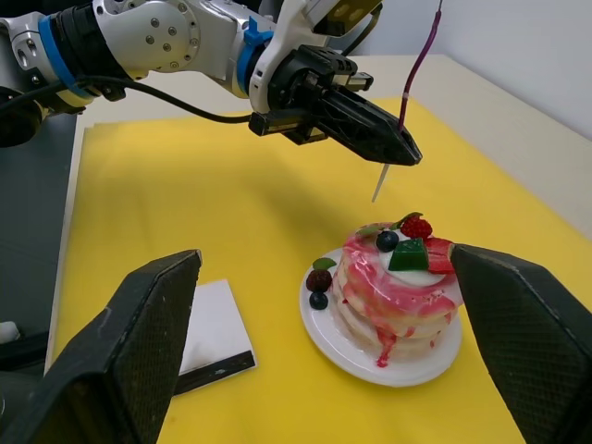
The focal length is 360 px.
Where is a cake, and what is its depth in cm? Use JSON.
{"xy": [395, 290], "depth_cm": 20.1}
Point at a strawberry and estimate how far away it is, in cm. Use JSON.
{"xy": [438, 247], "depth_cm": 21.2}
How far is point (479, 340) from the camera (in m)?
0.09
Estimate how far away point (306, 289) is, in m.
0.26
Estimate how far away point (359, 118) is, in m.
0.22
